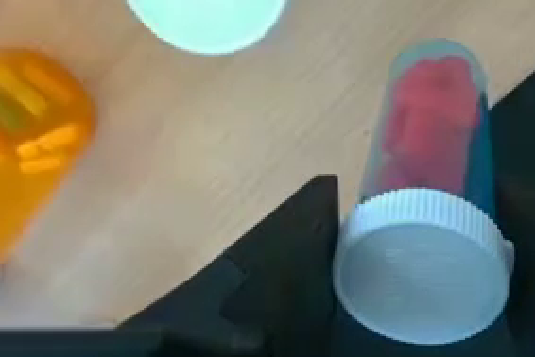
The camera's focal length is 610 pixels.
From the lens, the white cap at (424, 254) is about 0.086m away.
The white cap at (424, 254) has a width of 0.025m.
